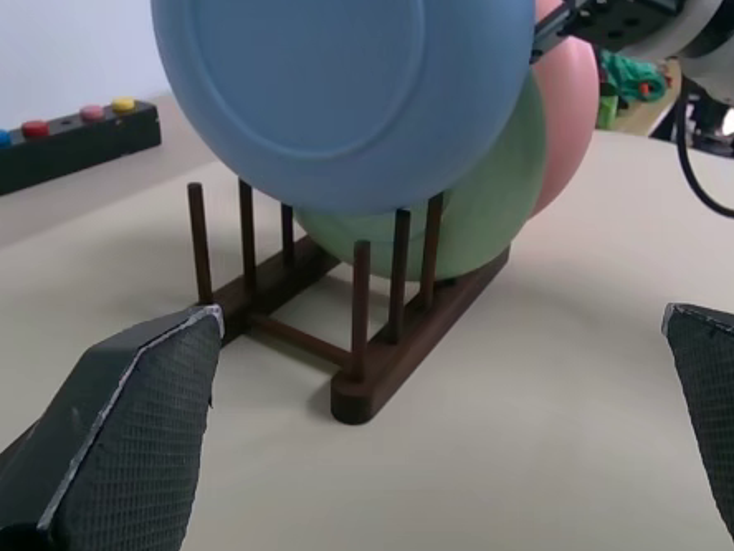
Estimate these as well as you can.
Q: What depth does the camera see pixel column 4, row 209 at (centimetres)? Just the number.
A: 49.0
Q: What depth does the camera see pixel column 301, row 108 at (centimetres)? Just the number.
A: 25.3
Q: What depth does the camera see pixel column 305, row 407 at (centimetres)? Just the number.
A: 31.4
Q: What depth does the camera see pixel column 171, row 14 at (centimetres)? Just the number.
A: 25.4
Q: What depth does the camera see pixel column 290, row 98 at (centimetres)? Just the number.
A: 25.3
